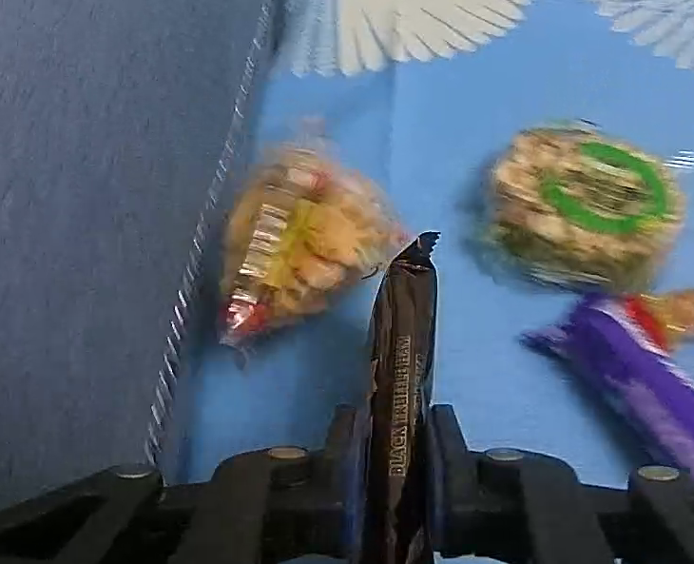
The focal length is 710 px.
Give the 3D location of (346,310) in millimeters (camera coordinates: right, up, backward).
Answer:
(0, -11, -262)

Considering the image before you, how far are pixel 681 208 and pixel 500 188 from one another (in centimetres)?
7.5

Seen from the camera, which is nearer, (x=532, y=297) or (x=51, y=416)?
(x=51, y=416)

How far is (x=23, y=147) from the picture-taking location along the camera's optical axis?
4.88 inches

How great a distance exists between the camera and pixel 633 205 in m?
0.256

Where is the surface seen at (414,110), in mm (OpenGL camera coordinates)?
(33, 85, -343)

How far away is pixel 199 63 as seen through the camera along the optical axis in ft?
0.723

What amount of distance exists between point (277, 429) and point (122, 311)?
0.086 m

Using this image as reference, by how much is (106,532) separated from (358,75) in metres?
0.325

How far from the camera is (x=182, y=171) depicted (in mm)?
200

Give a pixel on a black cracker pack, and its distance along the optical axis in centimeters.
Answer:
(403, 378), 15.0 centimeters

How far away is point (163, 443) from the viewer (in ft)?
0.650

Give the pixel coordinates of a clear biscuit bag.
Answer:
[298, 240]

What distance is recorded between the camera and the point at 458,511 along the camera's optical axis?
0.306 feet

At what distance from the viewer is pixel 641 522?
0.268 feet

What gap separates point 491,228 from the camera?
0.883ft

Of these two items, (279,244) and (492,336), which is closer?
(279,244)

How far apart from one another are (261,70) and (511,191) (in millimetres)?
159
